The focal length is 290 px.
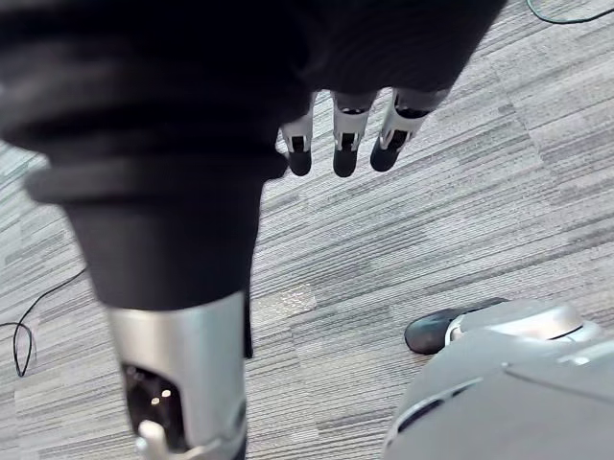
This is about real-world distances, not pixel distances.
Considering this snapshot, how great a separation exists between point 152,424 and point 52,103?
0.066 meters

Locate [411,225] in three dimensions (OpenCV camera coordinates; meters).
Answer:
(0.213, -0.030, 0.553)

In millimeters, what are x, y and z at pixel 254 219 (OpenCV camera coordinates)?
(-9, -4, 60)

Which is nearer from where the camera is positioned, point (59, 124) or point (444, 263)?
point (59, 124)

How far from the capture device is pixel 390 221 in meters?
0.565

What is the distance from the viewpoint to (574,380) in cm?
10.6

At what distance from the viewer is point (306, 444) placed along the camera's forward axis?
54.5 centimetres

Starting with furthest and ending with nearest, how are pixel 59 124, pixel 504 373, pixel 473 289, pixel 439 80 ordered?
pixel 473 289 → pixel 504 373 → pixel 439 80 → pixel 59 124

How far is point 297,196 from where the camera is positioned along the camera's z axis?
630mm

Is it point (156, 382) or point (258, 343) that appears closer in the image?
point (156, 382)

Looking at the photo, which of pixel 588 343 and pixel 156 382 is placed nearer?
pixel 156 382

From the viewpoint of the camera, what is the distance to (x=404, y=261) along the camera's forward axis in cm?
54.5

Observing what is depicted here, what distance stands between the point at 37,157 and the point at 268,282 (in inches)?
33.61

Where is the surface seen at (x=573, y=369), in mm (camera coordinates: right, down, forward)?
(110, 52, 114)

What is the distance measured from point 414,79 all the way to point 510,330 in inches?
10.58

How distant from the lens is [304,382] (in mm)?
564

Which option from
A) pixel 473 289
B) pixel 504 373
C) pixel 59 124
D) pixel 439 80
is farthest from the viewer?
pixel 473 289

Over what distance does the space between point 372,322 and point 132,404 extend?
0.522 metres

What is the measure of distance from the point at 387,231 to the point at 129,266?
0.552 metres

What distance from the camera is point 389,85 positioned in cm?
7.5

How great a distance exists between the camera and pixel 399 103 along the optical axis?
0.113 metres

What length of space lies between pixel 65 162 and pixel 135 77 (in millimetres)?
18

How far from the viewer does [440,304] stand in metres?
0.515
